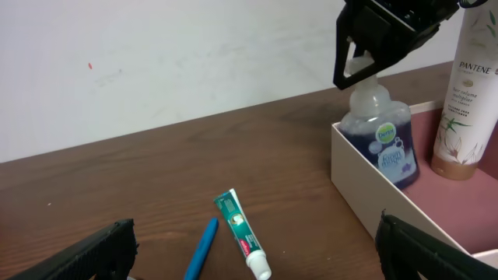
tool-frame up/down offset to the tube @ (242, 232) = Down by 0.145 m.
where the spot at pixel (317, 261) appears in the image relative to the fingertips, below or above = Below.
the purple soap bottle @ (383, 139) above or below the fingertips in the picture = Above.
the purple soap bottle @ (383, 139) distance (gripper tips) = 0.228 m.
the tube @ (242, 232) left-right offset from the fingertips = Left by 0.009 m.
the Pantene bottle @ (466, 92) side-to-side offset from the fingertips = Right by 0.237 m.
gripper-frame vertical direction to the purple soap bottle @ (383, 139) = Down.
